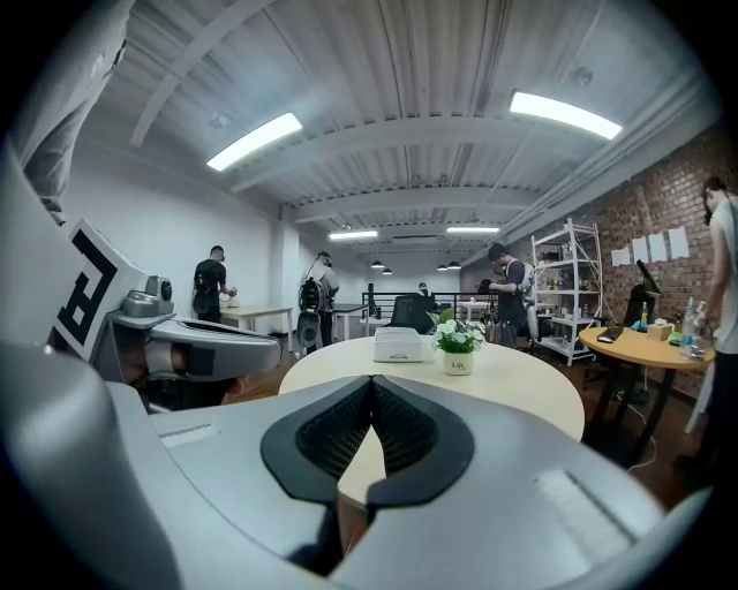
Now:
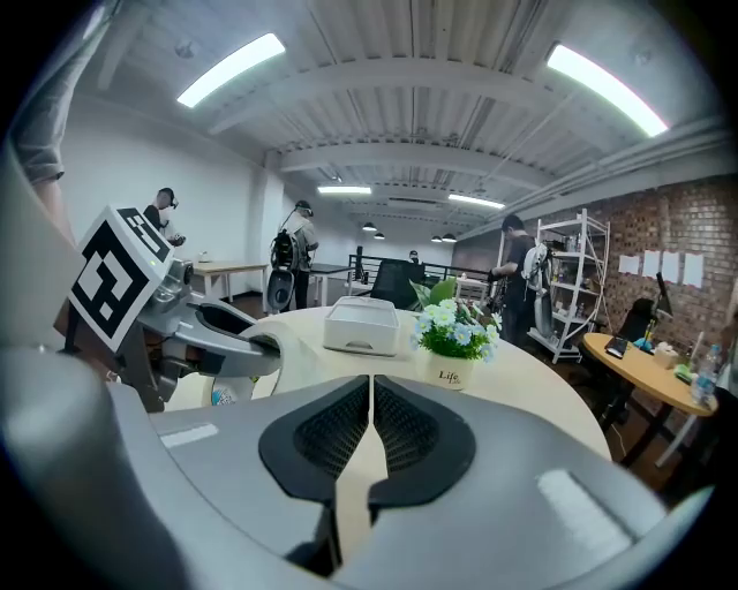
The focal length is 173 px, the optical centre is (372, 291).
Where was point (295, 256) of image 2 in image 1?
[321, 299]
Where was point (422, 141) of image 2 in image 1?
[417, 185]
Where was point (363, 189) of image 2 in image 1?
[370, 233]
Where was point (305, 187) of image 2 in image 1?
[317, 235]
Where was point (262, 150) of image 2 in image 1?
[278, 205]
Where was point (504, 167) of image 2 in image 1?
[492, 195]
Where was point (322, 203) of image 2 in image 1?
[333, 247]
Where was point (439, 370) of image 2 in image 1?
[451, 362]
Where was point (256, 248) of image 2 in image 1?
[278, 293]
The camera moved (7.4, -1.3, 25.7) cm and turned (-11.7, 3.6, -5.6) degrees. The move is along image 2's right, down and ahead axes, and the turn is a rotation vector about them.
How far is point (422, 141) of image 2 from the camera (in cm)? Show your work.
Same point in image 1: (417, 185)
Lens distortion: too large to triangulate
Depth by eye ≈ 222.9 cm
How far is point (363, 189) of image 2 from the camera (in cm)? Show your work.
Same point in image 1: (370, 233)
Lens distortion: too large to triangulate
Depth by eye ≈ 329.5 cm
